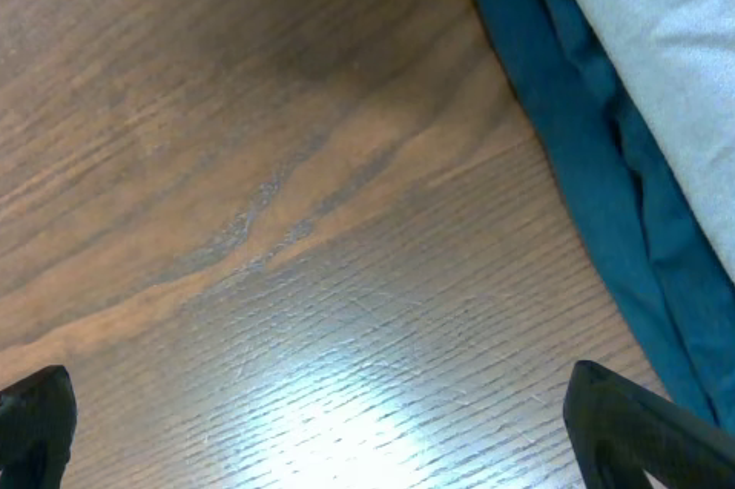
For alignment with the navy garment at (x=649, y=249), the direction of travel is right.
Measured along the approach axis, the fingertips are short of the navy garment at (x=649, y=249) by 101 mm.
